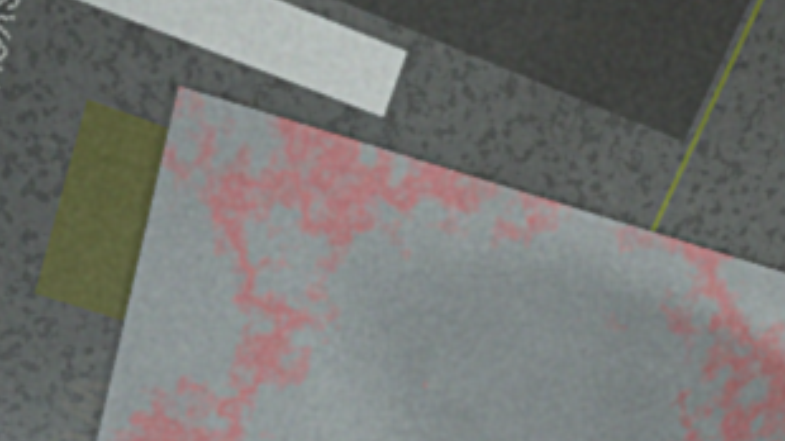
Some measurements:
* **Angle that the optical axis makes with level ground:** 78 degrees
